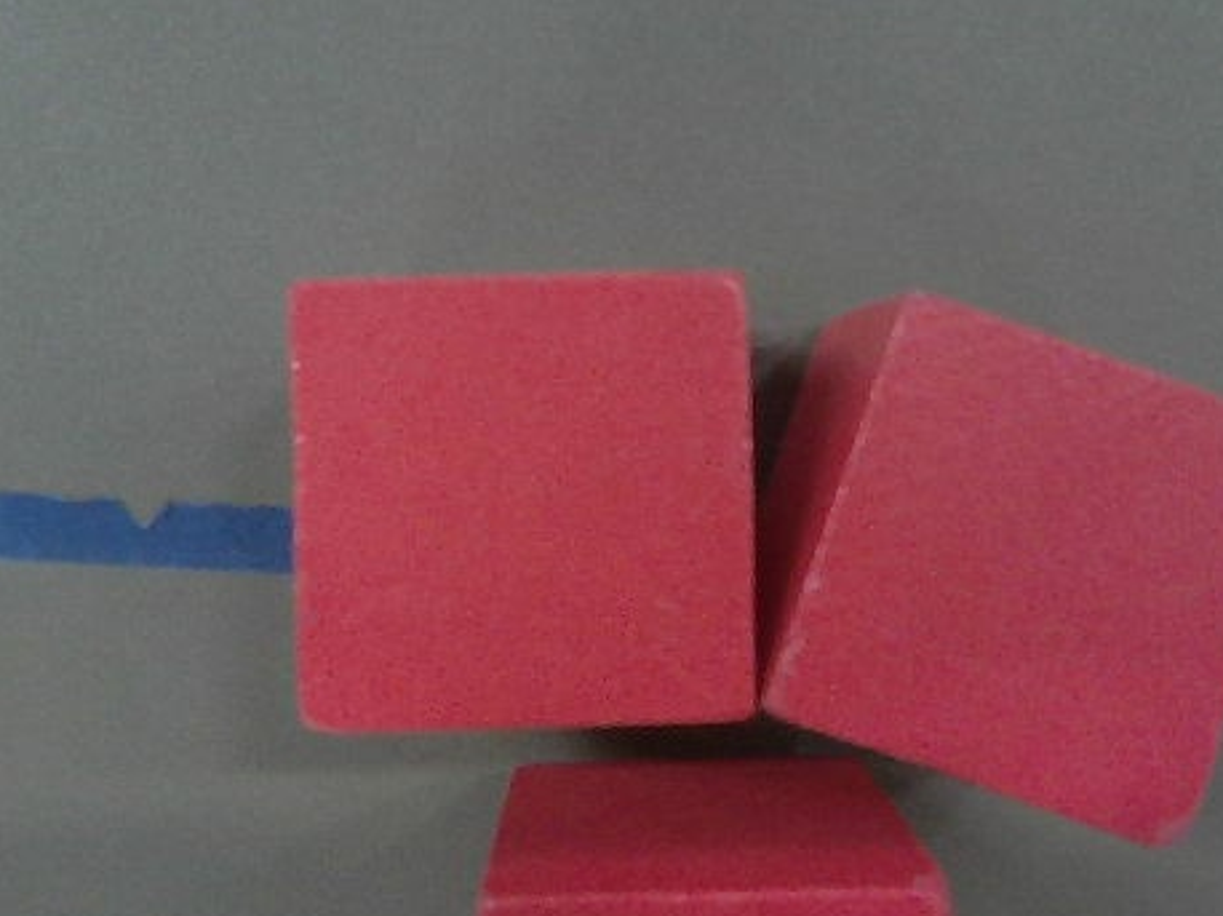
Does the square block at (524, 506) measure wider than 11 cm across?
Nope
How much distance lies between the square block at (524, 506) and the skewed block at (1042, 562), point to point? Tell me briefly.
Straight line: 5.9 cm.
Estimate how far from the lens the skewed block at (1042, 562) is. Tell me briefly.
14.0 cm from the camera.
